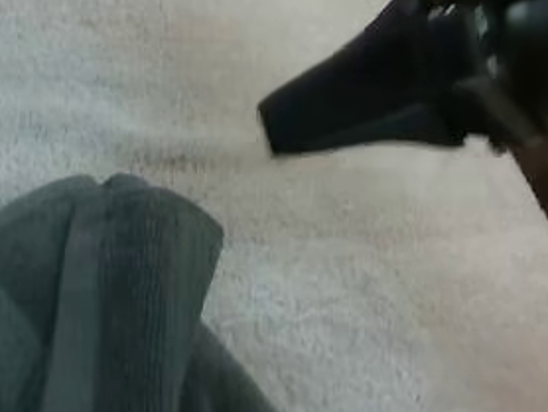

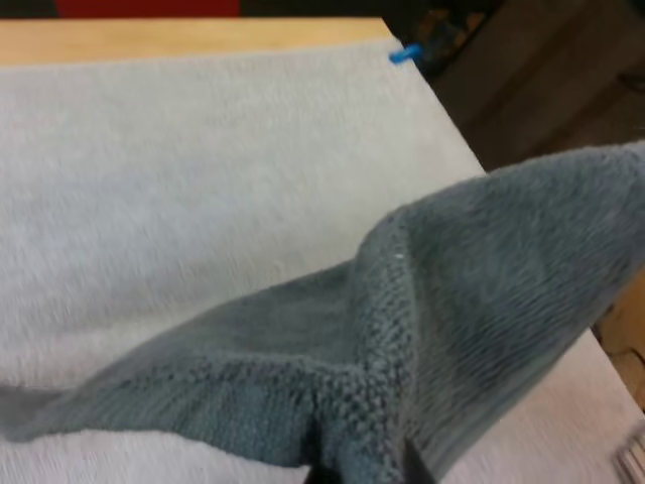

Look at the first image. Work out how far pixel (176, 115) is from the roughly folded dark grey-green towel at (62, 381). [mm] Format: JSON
{"value_mm": 152}

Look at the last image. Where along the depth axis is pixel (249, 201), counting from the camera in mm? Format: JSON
{"value_mm": 474}

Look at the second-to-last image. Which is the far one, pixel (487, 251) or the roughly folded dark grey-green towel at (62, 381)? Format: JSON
{"value": "pixel (487, 251)"}

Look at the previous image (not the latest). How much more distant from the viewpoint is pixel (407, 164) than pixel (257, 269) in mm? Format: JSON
{"value_mm": 101}

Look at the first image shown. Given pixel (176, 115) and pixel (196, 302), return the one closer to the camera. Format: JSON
{"value": "pixel (196, 302)"}

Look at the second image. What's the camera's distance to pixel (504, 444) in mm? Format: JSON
{"value_mm": 477}

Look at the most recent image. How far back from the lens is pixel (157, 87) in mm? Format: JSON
{"value_mm": 482}

